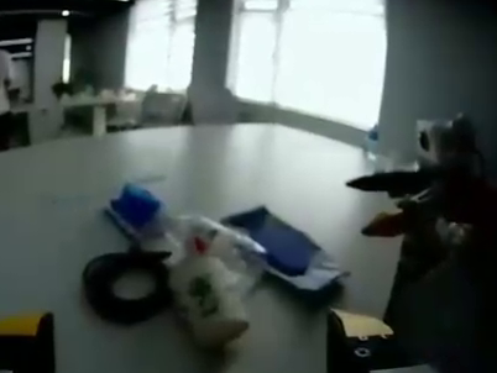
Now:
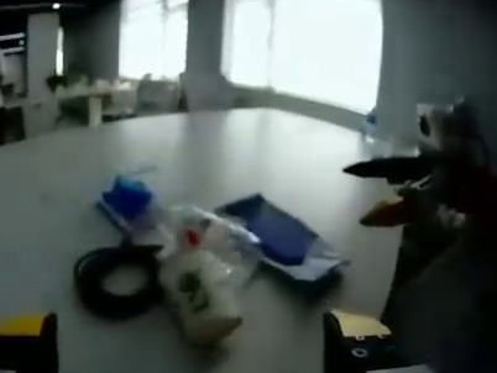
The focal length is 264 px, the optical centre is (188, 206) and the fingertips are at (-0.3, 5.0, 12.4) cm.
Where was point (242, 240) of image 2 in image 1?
[247, 250]
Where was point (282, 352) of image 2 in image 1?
[286, 358]
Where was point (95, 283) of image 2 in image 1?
[104, 287]
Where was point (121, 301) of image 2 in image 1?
[130, 305]
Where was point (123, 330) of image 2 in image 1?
[130, 333]
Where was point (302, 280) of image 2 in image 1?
[304, 290]
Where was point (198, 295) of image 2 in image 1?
[207, 300]
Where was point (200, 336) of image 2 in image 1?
[210, 338]
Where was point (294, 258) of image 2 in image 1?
[297, 269]
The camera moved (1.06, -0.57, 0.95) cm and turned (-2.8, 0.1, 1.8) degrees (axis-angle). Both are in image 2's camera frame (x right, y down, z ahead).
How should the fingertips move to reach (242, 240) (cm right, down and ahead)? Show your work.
Match in image 1: (247, 250)
Lens distortion: small
With the camera's turn undone = (247, 250) rotated by (2.8, -0.1, -1.8) degrees = (247, 235)
Shift in x = 247 - 242 = 5 px, too small to triangulate
Depth by eye ~ 32.4 cm
Right of the camera ~ 6.8 cm
Down from the camera ~ 4.2 cm
Offset = (right, down, depth) - fingertips = (6.8, 4.2, 32.4) - (-0.3, 5.0, 12.4) = (7.1, -0.8, 20.0) cm
Between the fingers? no
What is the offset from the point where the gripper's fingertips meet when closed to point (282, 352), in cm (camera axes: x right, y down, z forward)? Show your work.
Match in image 1: (286, 358)
Lens distortion: too large to triangulate
Depth by eye ~ 22.1 cm
Right of the camera ~ 9.4 cm
Down from the camera ~ 14.5 cm
Offset = (right, down, depth) - fingertips = (9.4, 14.5, 22.1) - (-0.3, 5.0, 12.4) = (9.7, 9.5, 9.7) cm
Between the fingers? no
